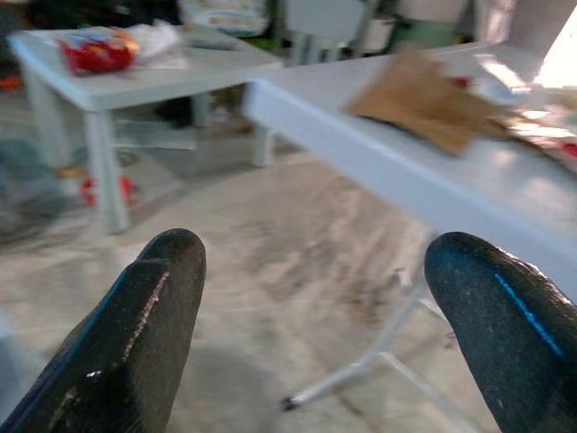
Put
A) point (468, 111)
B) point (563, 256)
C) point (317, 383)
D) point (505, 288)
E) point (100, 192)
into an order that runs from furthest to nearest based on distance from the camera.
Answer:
point (100, 192) > point (317, 383) > point (468, 111) > point (563, 256) > point (505, 288)

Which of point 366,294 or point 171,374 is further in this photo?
point 366,294

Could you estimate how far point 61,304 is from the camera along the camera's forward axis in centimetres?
94.5

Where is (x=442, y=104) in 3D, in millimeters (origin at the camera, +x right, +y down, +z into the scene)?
(144, -105, 341)

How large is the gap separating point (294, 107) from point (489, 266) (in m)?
0.309

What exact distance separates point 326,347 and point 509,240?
78.6 cm

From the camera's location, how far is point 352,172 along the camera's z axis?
33.7 centimetres

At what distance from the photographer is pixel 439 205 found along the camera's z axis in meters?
0.291

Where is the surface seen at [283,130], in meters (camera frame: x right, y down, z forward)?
(-0.005, -0.089, 0.378)

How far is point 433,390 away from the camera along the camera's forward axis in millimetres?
928

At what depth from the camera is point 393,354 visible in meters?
0.989

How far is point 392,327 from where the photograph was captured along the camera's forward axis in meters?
0.812

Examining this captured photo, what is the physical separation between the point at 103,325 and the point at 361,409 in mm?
944

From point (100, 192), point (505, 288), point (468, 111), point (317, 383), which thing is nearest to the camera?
point (505, 288)

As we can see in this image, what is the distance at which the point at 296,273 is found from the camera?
1.151m

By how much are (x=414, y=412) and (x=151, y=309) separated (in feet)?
3.243

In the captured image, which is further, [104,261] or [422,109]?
[104,261]

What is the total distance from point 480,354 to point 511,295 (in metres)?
0.015

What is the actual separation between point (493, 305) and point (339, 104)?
0.318 meters

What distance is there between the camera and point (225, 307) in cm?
101.9

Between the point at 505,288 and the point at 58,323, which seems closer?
the point at 505,288

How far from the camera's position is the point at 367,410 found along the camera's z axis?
86.8cm

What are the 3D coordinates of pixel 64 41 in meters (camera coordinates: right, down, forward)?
(-0.583, -0.458, 0.953)
